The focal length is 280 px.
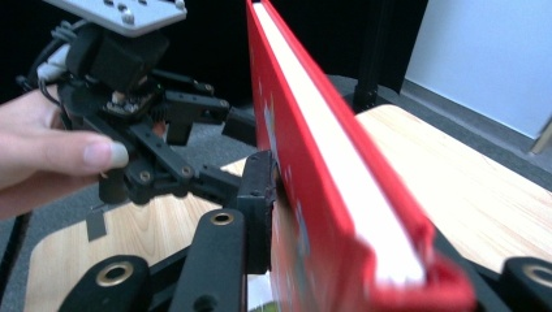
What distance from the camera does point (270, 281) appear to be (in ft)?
0.878

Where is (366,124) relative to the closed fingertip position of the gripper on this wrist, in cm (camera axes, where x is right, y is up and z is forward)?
(15.1, 6.2, 38.2)

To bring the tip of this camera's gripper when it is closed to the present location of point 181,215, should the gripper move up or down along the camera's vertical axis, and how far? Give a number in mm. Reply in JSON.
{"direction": "down", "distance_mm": 70}

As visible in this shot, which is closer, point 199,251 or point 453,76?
point 199,251

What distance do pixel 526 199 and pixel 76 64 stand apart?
48.2 centimetres

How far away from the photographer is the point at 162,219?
1.192ft

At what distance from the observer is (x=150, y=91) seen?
18.9 cm

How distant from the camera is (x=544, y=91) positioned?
113.7cm

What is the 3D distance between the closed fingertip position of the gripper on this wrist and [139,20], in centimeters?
12.4

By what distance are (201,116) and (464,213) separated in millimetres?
330

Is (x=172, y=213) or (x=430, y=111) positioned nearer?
(x=172, y=213)

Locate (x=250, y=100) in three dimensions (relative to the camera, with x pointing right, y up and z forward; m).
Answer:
(-0.139, 0.316, 1.617)

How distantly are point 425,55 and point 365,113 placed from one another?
1296 mm

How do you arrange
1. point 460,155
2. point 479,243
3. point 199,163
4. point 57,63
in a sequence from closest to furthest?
1. point 57,63
2. point 479,243
3. point 460,155
4. point 199,163

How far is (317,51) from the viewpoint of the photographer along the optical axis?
5.304ft

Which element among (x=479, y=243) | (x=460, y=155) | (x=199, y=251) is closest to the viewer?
(x=199, y=251)

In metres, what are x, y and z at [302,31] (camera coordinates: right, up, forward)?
(0.146, 0.655, 1.485)

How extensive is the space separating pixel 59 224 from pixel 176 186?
4.477 feet

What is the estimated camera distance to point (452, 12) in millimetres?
1323

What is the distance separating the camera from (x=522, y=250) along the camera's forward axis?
0.303m

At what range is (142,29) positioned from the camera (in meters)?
0.153

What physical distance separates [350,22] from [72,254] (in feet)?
4.864

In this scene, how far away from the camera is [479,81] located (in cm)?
133.5

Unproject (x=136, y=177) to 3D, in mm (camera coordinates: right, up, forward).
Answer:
(-74, -11, 150)

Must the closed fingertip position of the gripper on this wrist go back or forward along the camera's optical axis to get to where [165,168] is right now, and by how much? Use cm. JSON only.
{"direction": "forward", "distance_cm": 4.8}

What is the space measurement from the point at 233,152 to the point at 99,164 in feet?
4.170

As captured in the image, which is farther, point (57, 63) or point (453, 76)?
point (453, 76)
